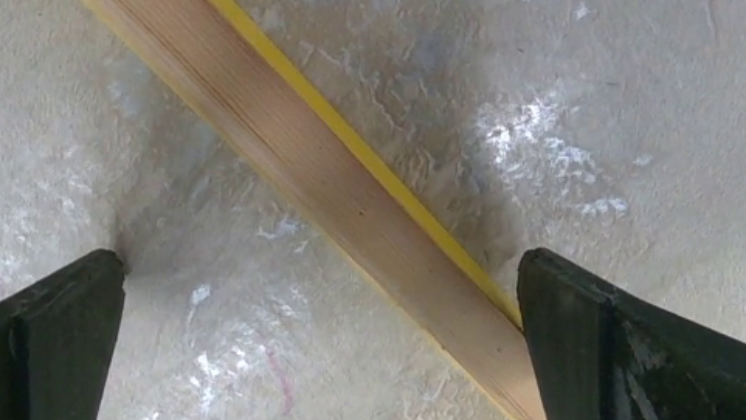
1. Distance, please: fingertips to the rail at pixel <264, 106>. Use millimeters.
38
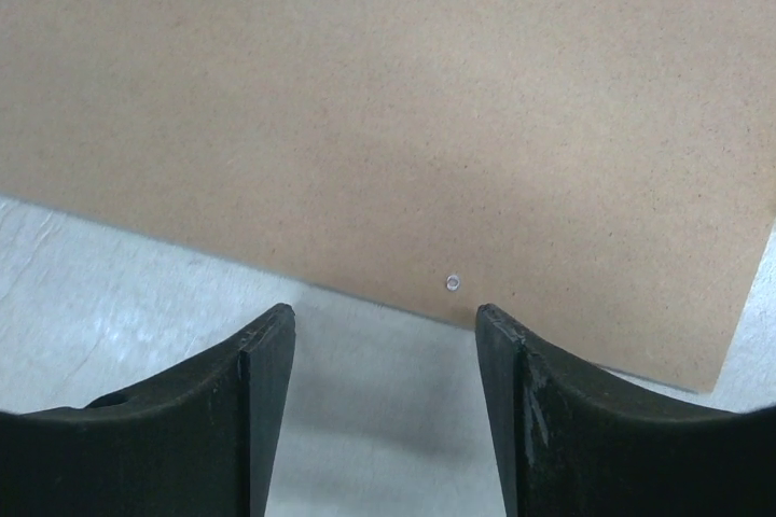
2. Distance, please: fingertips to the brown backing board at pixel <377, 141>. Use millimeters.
55
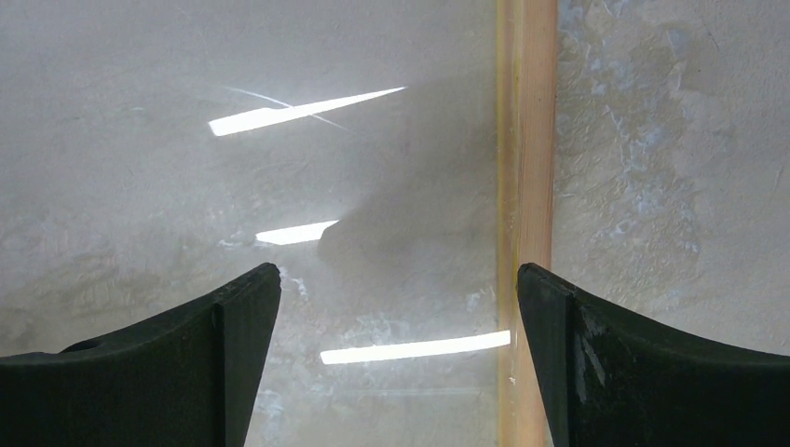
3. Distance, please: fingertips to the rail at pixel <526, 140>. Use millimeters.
86
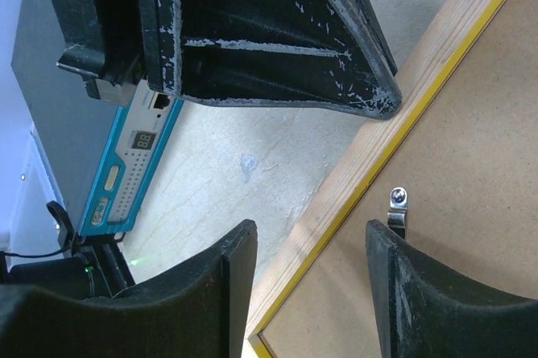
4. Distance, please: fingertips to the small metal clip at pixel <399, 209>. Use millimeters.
38
